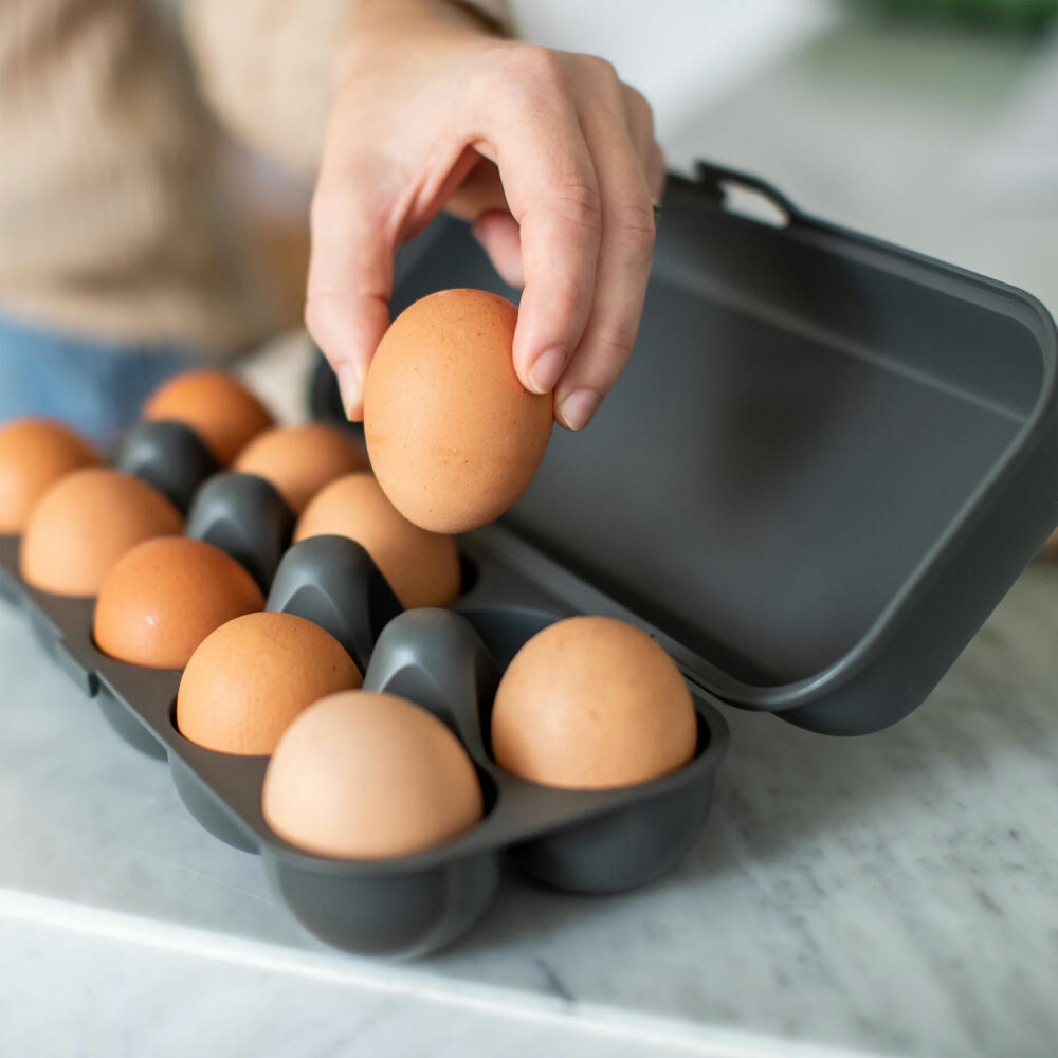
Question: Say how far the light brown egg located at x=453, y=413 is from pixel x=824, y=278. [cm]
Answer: ~12.4 centimetres

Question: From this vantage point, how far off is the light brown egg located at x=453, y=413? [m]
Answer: ~0.378 metres

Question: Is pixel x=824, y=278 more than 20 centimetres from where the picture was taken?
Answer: Yes

